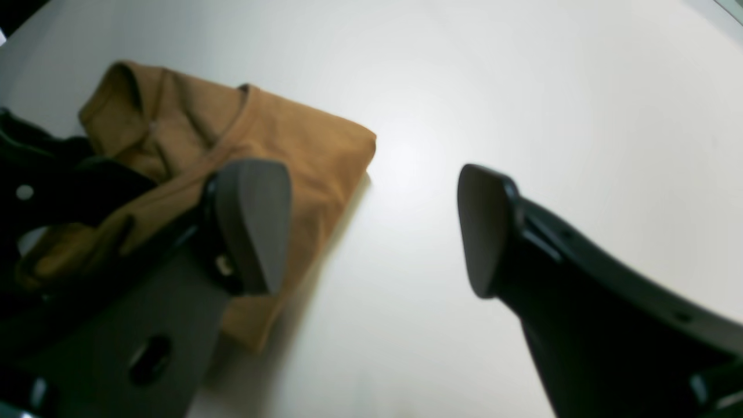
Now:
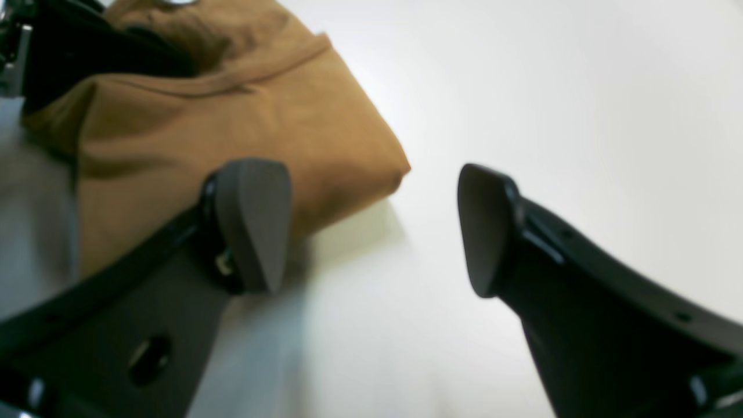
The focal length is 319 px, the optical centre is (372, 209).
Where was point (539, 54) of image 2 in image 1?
[636, 165]
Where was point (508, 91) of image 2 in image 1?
[606, 201]
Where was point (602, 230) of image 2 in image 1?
hidden
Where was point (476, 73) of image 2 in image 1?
[573, 181]
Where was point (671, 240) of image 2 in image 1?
out of view
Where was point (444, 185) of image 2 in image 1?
hidden
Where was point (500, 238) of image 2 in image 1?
on the gripper
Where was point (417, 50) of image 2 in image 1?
[514, 155]
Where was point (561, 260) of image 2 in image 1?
on the gripper
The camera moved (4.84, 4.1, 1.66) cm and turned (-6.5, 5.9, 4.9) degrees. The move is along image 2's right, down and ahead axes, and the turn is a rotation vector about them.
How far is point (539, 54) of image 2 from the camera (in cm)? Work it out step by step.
In image 1: (636, 165)
Lens distortion: small
Corrected for the turn = (636, 165) rotated by (6.5, -5.9, -4.9) degrees = (585, 112)
Disparity in y = 112 - 54 = 58 px
Pixels from centre = 112 - 209 = -97 px
Depth = (focal length · move down - pixels from centre · move ahead) / disparity = (319 · 4.1 - (-97) · 1.66) / 58 = (1307.9 - (-161.02)) / 58 = 1468.92 / 58 = 25.3 cm
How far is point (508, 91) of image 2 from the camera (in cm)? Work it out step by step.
In image 1: (606, 201)
Lens distortion: small
Corrected for the turn = (606, 201) rotated by (6.5, -5.9, -4.9) degrees = (558, 149)
Disparity in y = 149 - 91 = 58 px
Pixels from centre = 149 - 209 = -60 px
Depth = (focal length · move down - pixels from centre · move ahead) / disparity = (319 · 4.1 - (-60) · 1.66) / 58 = (1307.9 - (-99.6)) / 58 = 1407.5 / 58 = 24.3 cm
